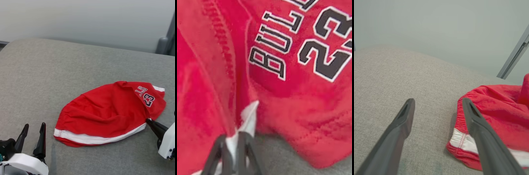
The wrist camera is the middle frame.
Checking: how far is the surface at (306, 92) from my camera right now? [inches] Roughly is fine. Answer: Somewhere near 5 inches.
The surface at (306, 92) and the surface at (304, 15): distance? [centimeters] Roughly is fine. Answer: Estimated: 4 centimeters.
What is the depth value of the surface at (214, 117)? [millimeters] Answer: 121 millimeters.
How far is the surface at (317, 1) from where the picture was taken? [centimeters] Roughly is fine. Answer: Approximately 14 centimeters.
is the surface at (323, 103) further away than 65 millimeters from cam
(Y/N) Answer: Y
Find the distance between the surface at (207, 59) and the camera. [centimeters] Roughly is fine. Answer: It's roughly 11 centimeters from the lens.
